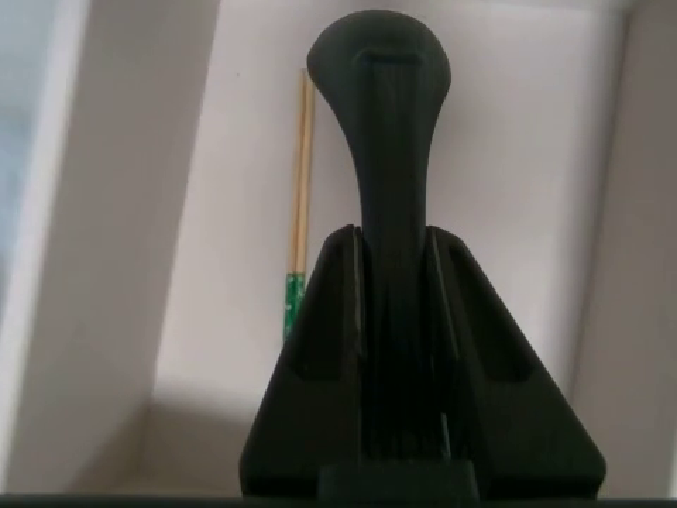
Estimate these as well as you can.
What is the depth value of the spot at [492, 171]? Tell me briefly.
The camera sees the spot at [492, 171] at a depth of 351mm.
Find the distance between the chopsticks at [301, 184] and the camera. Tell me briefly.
The distance from the camera to the chopsticks at [301, 184] is 381mm.
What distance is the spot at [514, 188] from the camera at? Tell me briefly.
Relative to the camera, the spot at [514, 188] sits at a depth of 350mm.
